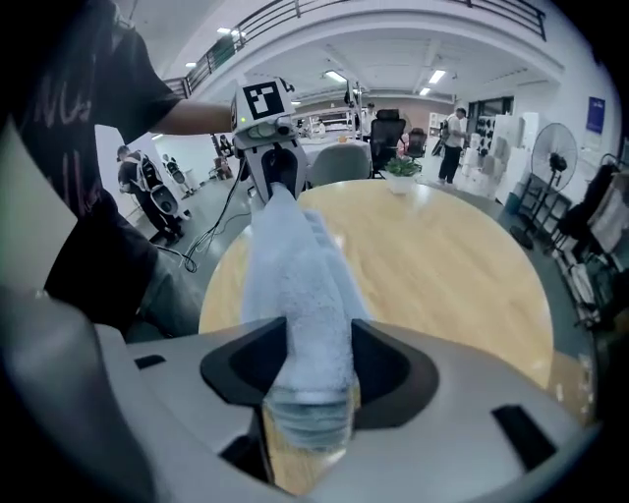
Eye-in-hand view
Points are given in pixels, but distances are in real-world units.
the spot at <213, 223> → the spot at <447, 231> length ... 8.9 ft.
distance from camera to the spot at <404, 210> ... 0.9 ft.
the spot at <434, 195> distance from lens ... 1.0 ft.
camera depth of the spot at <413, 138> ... 10.2 ft.
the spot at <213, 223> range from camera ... 6.9 ft.
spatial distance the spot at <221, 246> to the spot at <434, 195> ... 6.6 ft.
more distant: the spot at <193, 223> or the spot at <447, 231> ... The spot at <193, 223>.
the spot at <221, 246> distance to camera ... 5.4 ft.
